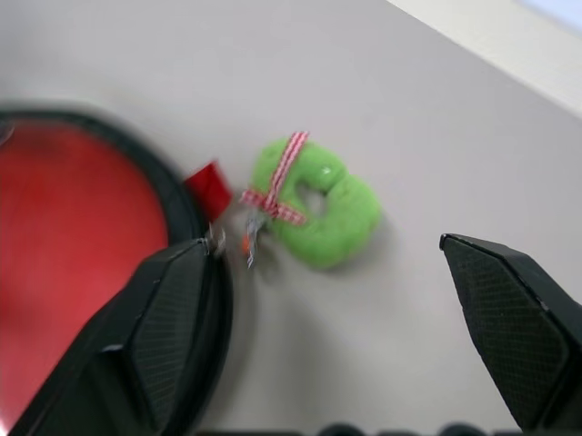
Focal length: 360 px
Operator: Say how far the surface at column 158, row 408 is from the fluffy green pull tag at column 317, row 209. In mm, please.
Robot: 124mm
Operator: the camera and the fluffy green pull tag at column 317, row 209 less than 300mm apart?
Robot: yep
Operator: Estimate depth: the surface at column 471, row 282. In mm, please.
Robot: 87mm
